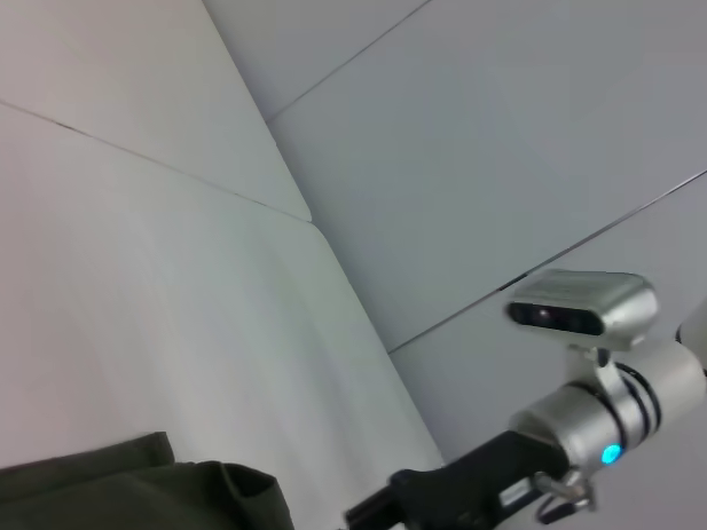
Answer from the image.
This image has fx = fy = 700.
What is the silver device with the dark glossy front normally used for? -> capturing images or depth
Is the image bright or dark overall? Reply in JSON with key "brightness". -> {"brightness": "bright"}
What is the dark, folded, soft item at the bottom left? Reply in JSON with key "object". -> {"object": "dark cloth"}
Tell me which of point [85, 521] and point [26, 108] sits nearer to the lens. -> point [85, 521]
